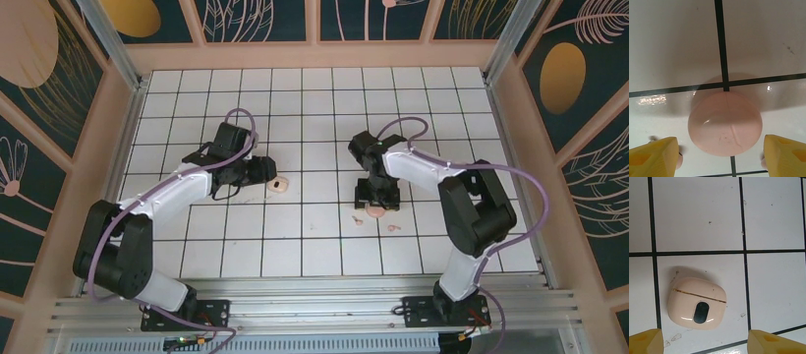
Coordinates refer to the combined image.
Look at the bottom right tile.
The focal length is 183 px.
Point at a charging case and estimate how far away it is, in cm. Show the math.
Position in the image: (697, 308)
Edges: (670, 297), (724, 310)
Span in the image = √((724 - 670)² + (310 - 297)²) = 56 px
Physical span ≈ 5.1 cm
Distance = focal length × physical span / span in the image = 183 × 5.1 / 56 = 16.7 cm
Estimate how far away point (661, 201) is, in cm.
16.9
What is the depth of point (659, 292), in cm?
16.7
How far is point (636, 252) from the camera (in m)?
0.160
